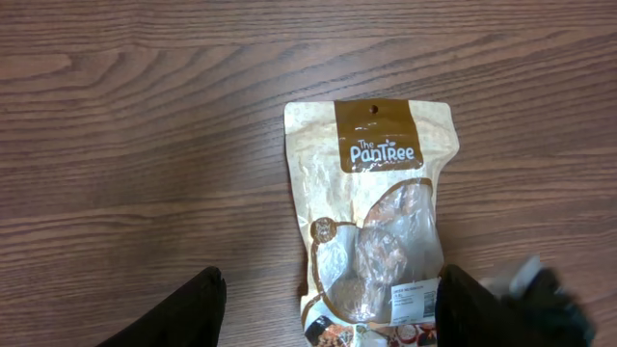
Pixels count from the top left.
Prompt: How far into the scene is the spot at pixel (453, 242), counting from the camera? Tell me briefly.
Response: Maybe 12.1 in.

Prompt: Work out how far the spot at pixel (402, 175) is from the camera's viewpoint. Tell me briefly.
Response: Somewhere near 10.3 in.

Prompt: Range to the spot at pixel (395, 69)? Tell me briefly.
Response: Roughly 11.1 in from the viewpoint.

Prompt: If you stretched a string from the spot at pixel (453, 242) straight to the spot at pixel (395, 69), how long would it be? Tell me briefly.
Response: Close to 6.9 in.

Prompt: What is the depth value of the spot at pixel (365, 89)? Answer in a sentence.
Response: It's about 11.0 in away.

